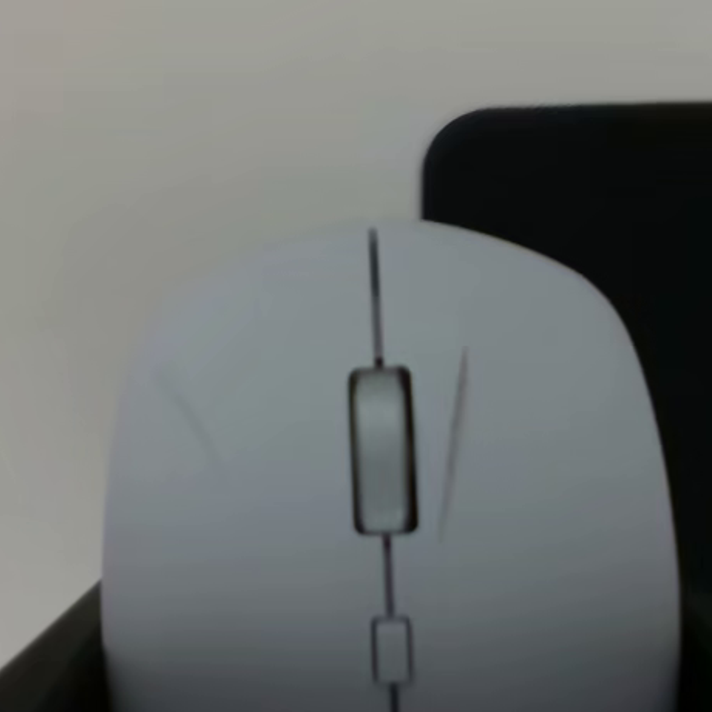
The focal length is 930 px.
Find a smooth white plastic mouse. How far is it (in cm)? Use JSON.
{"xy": [388, 518], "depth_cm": 8.9}
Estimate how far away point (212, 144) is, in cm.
23.6
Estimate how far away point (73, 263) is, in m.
0.23
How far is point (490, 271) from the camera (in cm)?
9.5
